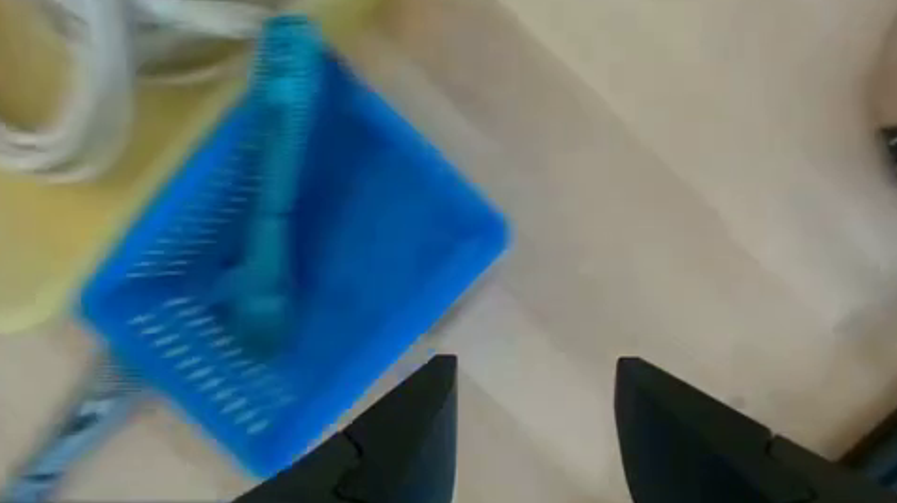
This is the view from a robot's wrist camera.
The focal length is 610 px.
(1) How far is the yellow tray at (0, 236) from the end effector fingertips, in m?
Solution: About 0.331 meters.
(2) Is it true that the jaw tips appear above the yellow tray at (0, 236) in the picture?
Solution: No.
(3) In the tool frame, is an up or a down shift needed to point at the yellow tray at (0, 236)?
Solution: Down.
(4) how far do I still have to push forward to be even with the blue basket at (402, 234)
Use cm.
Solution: About 19.0 centimeters.
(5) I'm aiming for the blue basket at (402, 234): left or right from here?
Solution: Left.
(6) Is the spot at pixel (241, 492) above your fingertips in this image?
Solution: No.
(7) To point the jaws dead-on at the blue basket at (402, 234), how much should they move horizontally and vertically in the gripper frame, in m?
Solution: Left: 0.051 meters / down: 0.030 meters.
